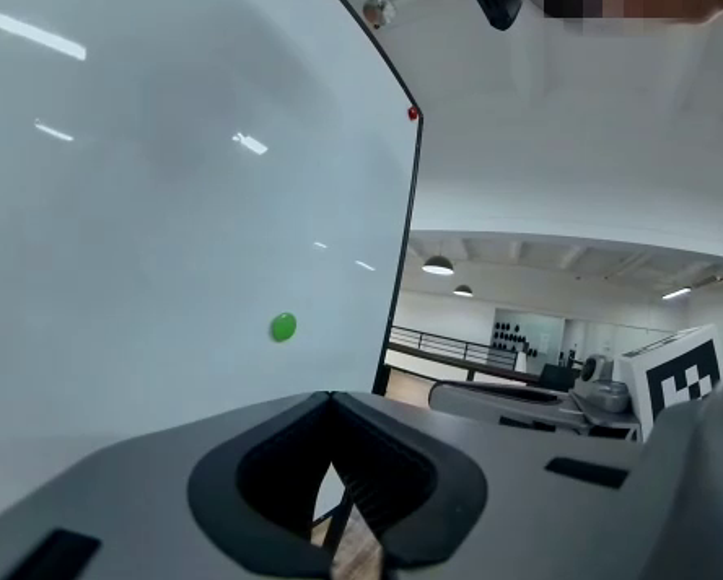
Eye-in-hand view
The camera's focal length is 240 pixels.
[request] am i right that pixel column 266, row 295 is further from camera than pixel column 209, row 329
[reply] Yes
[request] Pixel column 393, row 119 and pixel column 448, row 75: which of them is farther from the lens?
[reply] I think pixel column 448, row 75.
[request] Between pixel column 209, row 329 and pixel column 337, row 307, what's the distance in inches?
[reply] approx 6.7 in
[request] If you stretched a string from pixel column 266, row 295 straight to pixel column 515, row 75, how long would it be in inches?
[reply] Close to 118.4 in.
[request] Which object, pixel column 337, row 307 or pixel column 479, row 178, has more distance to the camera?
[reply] The more distant is pixel column 479, row 178.
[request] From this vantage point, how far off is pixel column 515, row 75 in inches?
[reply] I'd say 66.9 in.
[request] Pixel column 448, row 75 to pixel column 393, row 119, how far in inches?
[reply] I'd say 99.0 in.
